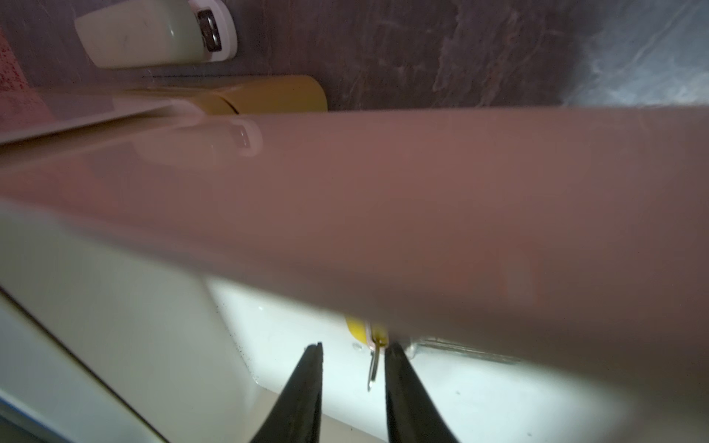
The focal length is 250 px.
For this image, is the camera closer to the spot at pixel (278, 335) or not, when compared with the spot at pixel (406, 383)? Return a boolean.

False

Is the spot at pixel (390, 425) or is the spot at pixel (235, 337) the farther one from the camera?

The spot at pixel (235, 337)

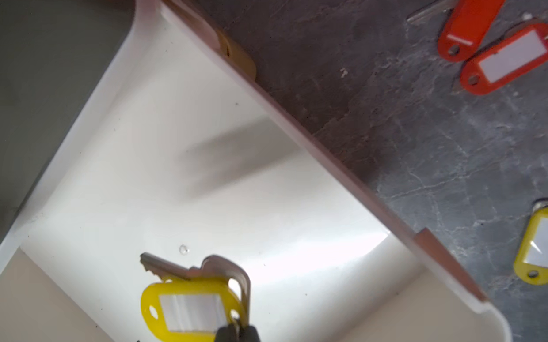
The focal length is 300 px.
For this image, is the camera closer to the spot at pixel (470, 111) or not, when compared with the spot at pixel (65, 31)? Return a boolean.

False

Is the spot at pixel (209, 284) or is the spot at pixel (362, 149) the farther one from the camera?

The spot at pixel (362, 149)

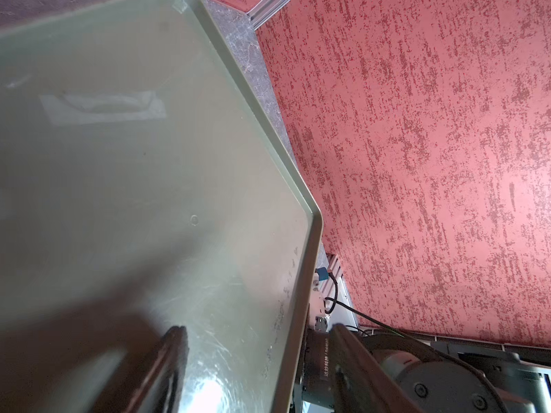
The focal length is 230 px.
For this image, is the camera closer to the spot at pixel (120, 360) or not, when compared with the spot at pixel (370, 115)? Return a boolean.

True

Is the spot at pixel (151, 230) or is the spot at pixel (470, 308) the farther one from the camera?

The spot at pixel (470, 308)

